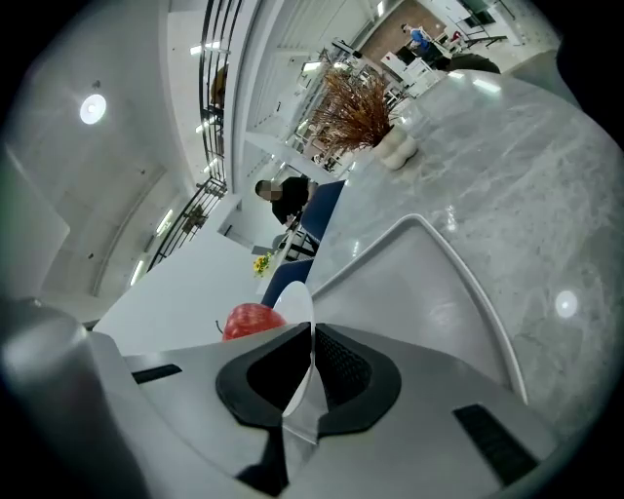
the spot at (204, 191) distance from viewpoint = 3.9 metres
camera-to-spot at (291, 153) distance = 2.5 metres
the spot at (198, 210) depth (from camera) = 3.7 metres
